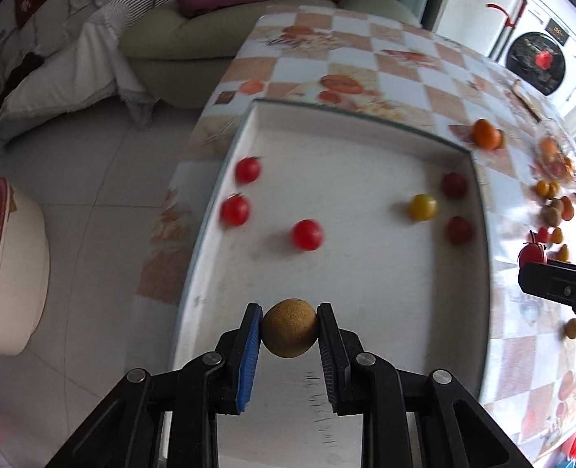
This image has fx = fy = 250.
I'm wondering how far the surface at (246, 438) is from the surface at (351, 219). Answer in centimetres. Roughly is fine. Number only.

18

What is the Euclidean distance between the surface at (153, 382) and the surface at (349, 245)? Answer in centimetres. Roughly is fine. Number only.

16

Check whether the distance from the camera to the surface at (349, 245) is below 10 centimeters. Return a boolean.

False

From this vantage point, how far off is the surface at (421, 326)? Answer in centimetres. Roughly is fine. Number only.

16

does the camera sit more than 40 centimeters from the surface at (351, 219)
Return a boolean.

False

